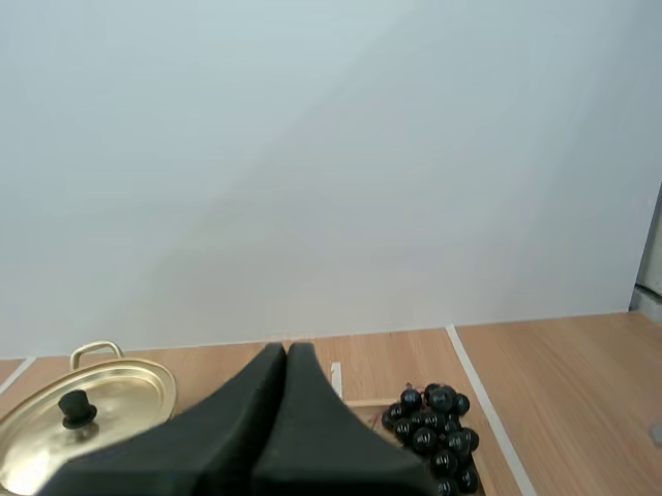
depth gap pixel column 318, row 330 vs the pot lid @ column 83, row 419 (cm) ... 21.4
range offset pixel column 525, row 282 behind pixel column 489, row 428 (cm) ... 13.6
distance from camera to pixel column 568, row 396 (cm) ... 44.2
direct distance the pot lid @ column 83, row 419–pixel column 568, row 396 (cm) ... 49.4
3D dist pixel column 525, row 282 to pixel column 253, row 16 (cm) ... 46.6
